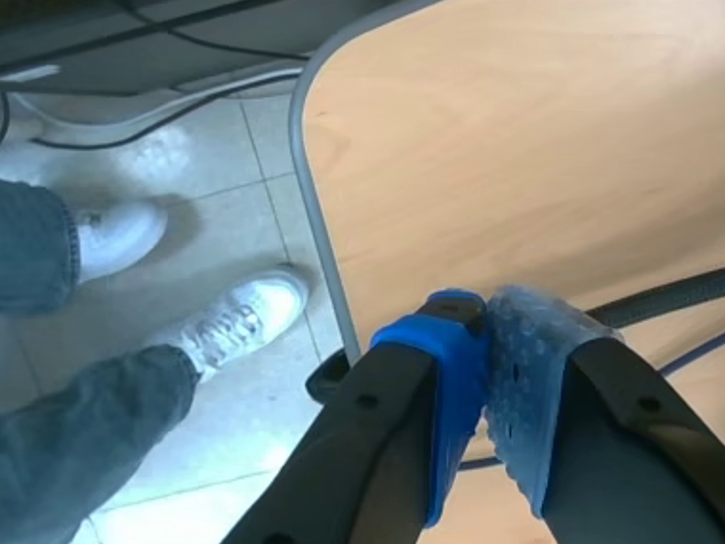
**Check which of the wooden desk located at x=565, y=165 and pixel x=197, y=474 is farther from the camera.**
pixel x=197, y=474

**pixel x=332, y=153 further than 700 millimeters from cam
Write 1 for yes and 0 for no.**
0

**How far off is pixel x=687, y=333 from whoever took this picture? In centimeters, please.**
38.2

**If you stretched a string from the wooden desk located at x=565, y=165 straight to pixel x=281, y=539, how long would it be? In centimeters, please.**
33.2

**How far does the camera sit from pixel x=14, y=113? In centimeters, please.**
109.8

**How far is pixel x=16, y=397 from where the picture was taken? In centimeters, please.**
120.4

